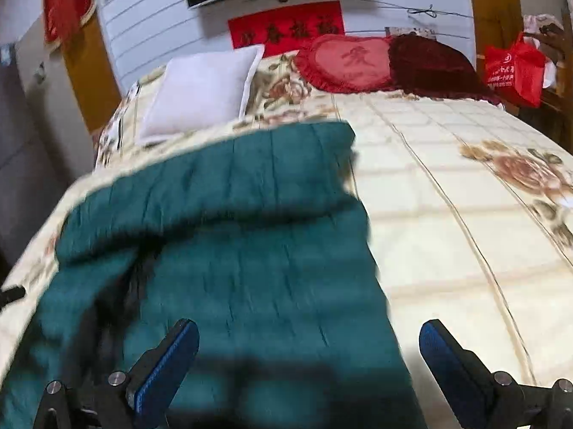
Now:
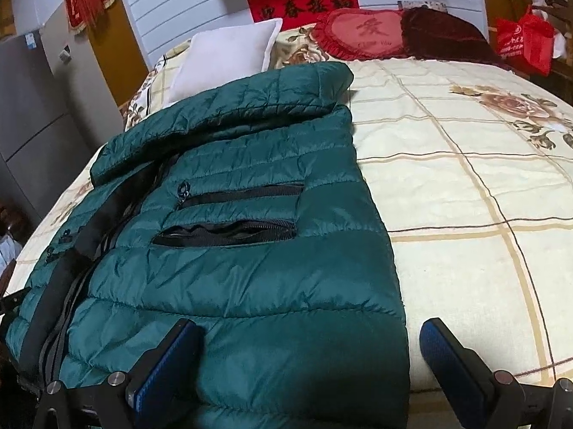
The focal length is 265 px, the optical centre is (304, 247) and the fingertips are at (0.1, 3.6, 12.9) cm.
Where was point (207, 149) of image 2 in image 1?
[191, 259]
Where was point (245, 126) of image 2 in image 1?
[235, 223]
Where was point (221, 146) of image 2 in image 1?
[209, 258]
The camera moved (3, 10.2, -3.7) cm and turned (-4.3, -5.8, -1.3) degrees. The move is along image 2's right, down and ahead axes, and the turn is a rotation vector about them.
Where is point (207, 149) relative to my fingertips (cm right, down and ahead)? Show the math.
In image 1: (191, 259)
Lens distortion: too large to triangulate
Depth by eye ≈ 27.1 cm
Right of the camera ≈ -11.0 cm
Down from the camera ≈ -11.2 cm
From the fingertips = (right, down, depth) - fingertips = (-11.0, -11.2, 27.1) - (0.1, 3.6, 12.9) = (-11.1, -14.8, 14.2) cm
Would the fingertips close on that exact spot? no
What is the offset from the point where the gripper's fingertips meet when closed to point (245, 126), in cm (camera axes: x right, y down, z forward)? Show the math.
In image 1: (235, 223)
Lens distortion: too large to triangulate
Depth by eye ≈ 27.9 cm
Right of the camera ≈ -6.9 cm
Down from the camera ≈ -14.1 cm
From the fingertips = (right, down, depth) - fingertips = (-6.9, -14.1, 27.9) - (0.1, 3.6, 12.9) = (-7.0, -17.7, 15.0) cm
Would the fingertips close on that exact spot? no
